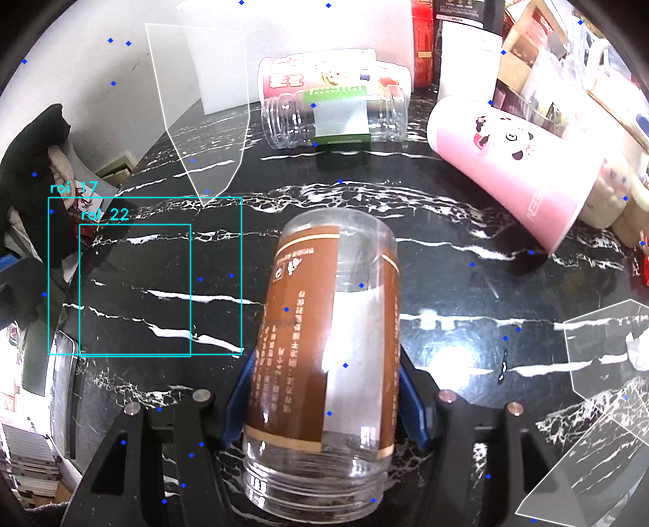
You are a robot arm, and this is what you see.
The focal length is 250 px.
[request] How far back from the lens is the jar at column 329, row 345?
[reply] Somewhere near 7.7 centimetres.
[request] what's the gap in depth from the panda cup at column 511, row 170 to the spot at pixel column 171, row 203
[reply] Something like 11.2 centimetres.
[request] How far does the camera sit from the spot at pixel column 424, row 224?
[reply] Its depth is about 16.6 centimetres.
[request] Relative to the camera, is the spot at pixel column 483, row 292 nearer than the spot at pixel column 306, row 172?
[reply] Yep
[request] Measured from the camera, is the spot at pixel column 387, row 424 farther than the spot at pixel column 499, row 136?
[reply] Nope
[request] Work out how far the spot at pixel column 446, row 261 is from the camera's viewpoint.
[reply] Roughly 15.0 centimetres.
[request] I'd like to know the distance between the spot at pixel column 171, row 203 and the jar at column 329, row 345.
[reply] Somewhere around 24.9 centimetres.
